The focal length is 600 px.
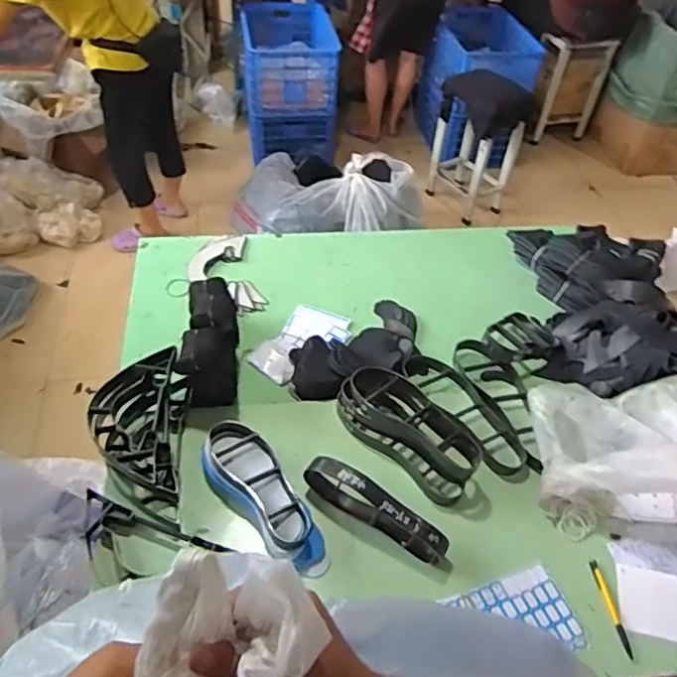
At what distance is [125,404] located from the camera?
3.285 feet

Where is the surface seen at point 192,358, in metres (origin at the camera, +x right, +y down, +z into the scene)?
(-0.240, 0.033, 0.978)

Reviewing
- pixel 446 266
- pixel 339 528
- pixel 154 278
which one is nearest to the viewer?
pixel 339 528

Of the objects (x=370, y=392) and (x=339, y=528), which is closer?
(x=339, y=528)

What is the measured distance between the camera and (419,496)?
99.3 cm

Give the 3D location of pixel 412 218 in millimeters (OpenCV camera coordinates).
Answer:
(304, -492, 2448)

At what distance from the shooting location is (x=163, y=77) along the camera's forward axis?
2.07 meters

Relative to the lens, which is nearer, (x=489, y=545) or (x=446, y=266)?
(x=489, y=545)

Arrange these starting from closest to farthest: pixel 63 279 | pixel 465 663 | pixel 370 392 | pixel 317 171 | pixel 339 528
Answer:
pixel 465 663 < pixel 339 528 < pixel 370 392 < pixel 63 279 < pixel 317 171

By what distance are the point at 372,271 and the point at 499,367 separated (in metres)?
0.39

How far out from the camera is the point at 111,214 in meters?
2.48

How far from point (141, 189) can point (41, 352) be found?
0.72 m

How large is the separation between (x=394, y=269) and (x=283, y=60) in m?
1.65

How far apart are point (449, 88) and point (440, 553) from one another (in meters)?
1.99

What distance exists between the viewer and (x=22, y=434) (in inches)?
69.77

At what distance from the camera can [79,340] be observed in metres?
2.02

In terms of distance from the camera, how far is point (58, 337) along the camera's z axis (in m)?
2.01

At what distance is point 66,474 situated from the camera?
1.20m

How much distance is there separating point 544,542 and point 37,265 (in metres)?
2.07

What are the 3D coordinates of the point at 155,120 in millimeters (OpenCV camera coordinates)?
(-661, -786, 2149)

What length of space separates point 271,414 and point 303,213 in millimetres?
1310

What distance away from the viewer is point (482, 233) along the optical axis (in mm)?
1487

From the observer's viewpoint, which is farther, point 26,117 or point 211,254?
point 26,117
